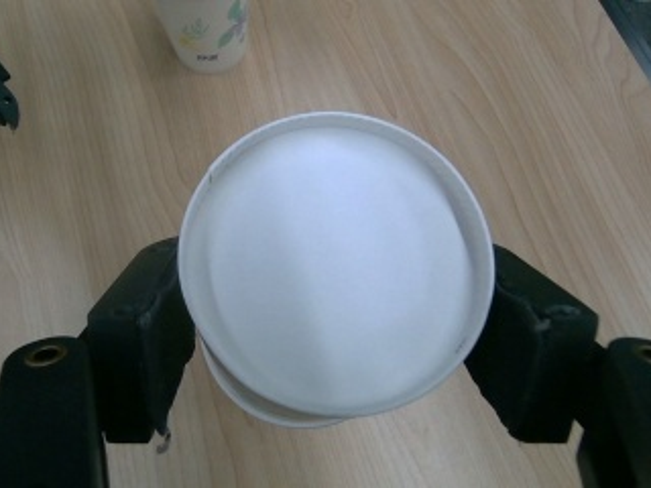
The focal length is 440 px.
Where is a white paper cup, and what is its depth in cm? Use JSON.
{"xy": [336, 261], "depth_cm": 7.8}
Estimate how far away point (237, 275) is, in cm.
7.7
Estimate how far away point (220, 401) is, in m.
0.259
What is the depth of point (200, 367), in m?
0.265
